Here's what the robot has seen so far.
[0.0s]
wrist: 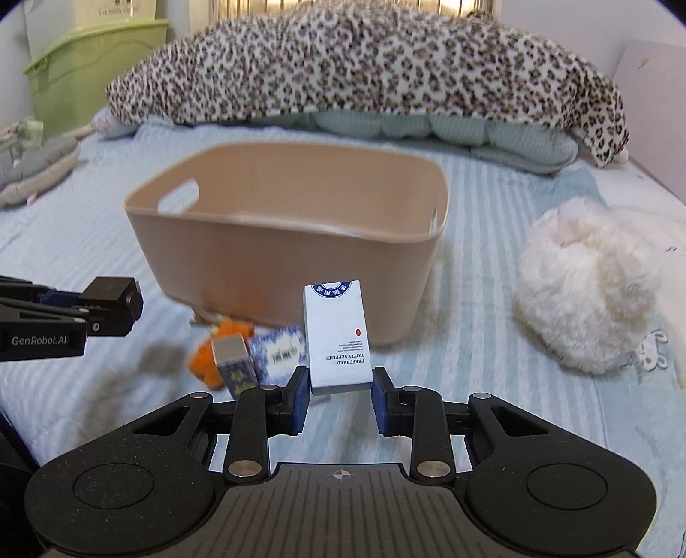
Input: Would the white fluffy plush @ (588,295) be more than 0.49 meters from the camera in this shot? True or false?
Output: false
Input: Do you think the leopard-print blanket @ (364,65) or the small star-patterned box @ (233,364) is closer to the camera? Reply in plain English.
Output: The small star-patterned box is closer to the camera.
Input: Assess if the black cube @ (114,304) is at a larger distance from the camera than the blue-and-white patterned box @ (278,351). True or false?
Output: false
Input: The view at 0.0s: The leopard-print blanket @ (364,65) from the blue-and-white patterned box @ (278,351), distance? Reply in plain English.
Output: About 0.663 meters.
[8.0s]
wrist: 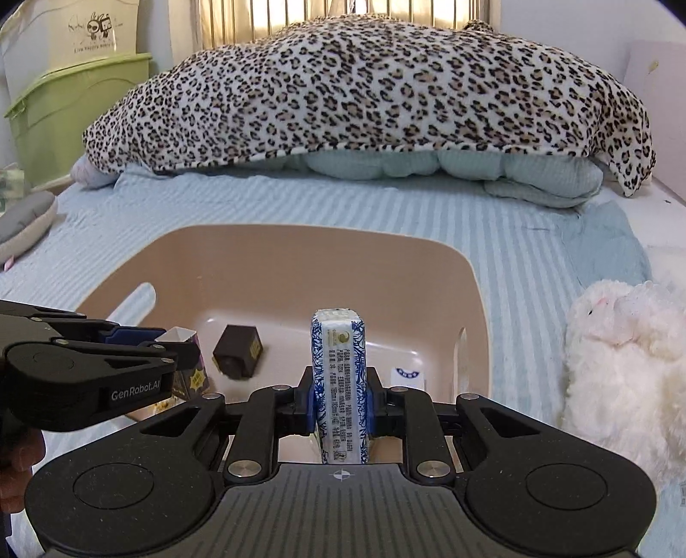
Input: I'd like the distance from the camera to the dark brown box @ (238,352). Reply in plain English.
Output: 0.277 meters, roughly.
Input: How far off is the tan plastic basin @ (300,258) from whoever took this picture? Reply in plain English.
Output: It's about 0.288 meters away.
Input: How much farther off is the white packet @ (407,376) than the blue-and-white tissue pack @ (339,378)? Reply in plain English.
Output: About 0.165 meters.
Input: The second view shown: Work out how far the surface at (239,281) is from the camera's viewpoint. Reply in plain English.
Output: Somewhere near 0.321 meters.
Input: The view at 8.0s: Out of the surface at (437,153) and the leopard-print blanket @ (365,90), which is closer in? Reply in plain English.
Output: Closer: the leopard-print blanket @ (365,90)
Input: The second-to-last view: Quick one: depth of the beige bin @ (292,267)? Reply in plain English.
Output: 0.224 meters.
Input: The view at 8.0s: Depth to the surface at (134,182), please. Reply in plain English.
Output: The surface at (134,182) sits about 0.717 meters away.
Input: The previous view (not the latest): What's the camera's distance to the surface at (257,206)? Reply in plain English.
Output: It's 0.418 meters away.
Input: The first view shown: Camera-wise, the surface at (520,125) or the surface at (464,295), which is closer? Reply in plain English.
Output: The surface at (464,295) is the nearer one.
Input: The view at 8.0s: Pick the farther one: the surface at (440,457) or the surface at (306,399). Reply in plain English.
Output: The surface at (306,399) is further.
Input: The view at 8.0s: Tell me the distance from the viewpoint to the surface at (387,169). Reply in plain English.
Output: The camera is 0.648 meters from the surface at (387,169).
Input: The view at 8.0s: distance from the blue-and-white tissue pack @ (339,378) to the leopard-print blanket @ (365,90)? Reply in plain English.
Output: Looks like 0.587 meters.
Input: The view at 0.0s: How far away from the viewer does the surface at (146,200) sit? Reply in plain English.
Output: Approximately 0.281 meters.
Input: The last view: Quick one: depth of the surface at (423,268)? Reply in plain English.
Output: I'd estimate 0.258 meters.
